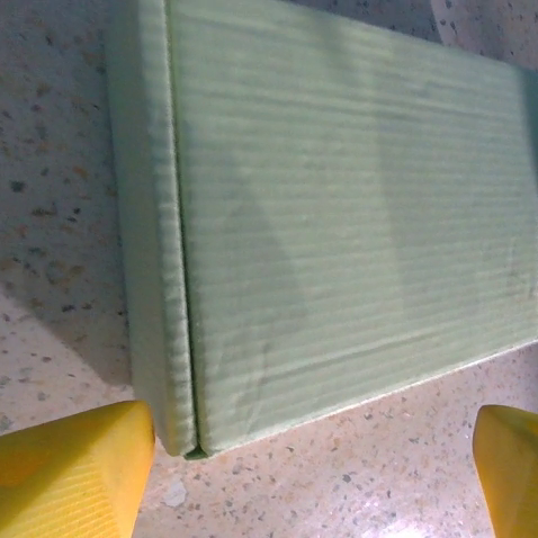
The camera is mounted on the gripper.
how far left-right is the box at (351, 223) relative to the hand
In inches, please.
Right by 0.4 in
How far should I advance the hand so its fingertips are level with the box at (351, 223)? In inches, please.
~1.6 in
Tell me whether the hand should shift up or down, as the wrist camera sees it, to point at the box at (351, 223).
Up
